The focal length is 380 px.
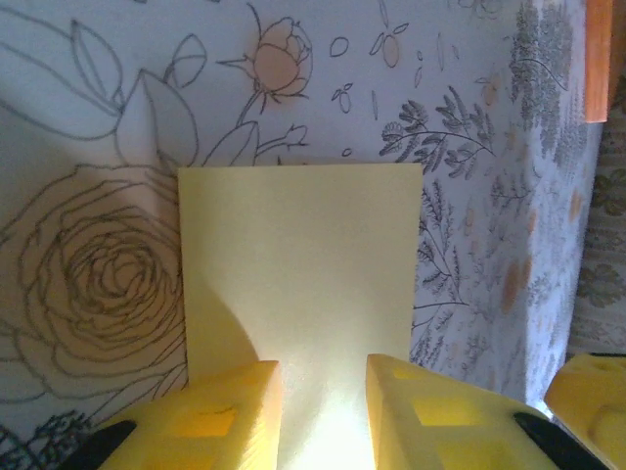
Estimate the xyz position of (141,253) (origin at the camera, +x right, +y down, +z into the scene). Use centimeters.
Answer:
(-3.2, 0.3, 6.9)

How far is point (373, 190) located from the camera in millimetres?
120

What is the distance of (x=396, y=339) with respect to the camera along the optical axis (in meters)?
0.146

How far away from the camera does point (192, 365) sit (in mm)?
80

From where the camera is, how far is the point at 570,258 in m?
0.456

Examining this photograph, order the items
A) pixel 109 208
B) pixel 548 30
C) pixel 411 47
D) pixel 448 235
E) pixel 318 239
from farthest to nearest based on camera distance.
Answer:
pixel 548 30, pixel 448 235, pixel 411 47, pixel 318 239, pixel 109 208

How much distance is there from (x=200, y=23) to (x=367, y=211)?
0.227 feet

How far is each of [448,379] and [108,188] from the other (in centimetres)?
7.3

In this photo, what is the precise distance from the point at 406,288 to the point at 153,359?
0.098m

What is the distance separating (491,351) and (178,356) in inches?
9.14

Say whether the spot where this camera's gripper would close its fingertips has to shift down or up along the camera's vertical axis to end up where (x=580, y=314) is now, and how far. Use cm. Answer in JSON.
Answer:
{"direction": "down", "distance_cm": 8.9}

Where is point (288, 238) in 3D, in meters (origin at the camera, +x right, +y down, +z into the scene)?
(-0.007, 0.001, 0.095)

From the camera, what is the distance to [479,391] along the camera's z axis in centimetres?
7.2

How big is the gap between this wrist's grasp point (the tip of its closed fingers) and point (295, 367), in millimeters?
13

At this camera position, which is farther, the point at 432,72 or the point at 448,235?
the point at 448,235

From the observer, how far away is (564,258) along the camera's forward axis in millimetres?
420

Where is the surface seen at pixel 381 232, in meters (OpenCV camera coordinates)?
(0.022, -0.001, 0.127)

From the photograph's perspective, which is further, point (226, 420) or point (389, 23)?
point (389, 23)

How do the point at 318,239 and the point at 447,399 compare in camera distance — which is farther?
the point at 318,239

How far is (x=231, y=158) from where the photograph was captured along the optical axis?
8.0cm

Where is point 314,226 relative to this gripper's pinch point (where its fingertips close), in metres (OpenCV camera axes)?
(-0.002, -0.037, 0.008)

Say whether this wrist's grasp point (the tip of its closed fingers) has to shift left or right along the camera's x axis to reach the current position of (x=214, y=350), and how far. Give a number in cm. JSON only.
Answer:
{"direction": "left", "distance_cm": 2.4}

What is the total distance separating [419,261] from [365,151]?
0.059m

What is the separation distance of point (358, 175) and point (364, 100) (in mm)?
22

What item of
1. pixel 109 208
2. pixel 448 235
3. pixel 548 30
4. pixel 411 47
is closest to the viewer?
pixel 109 208

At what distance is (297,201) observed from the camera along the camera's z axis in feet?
0.315

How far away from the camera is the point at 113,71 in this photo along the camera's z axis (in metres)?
0.061
